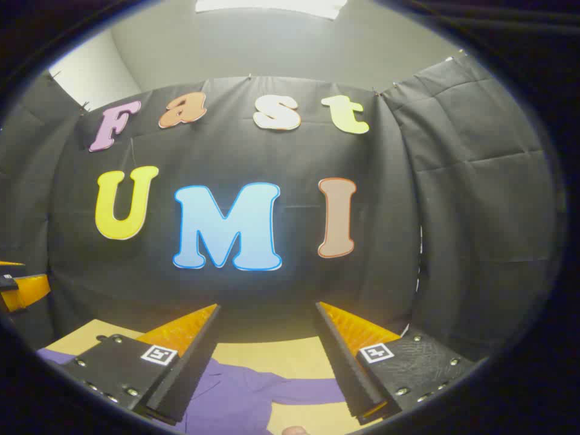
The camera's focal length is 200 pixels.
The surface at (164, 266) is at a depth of 54cm.
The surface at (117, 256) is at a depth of 49cm.
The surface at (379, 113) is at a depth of 82cm.
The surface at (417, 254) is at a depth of 69cm.
